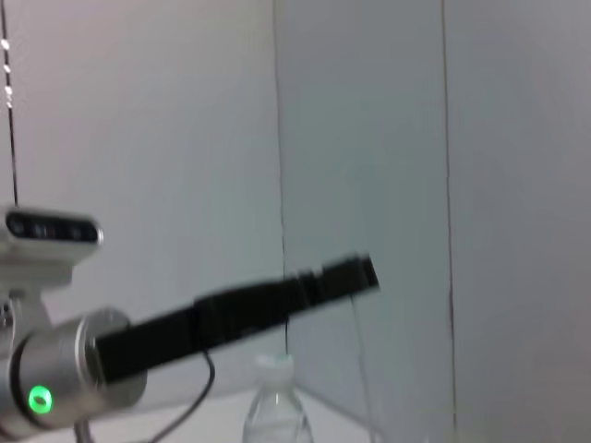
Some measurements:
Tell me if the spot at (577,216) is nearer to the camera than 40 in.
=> yep
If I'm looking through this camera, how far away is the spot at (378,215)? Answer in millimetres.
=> 733 mm
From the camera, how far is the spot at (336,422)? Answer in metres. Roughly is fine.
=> 0.77 m
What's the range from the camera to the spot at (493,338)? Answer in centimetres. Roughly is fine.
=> 58 cm
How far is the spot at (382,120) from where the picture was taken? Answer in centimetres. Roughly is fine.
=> 71 cm
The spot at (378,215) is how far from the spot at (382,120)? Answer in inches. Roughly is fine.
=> 5 in
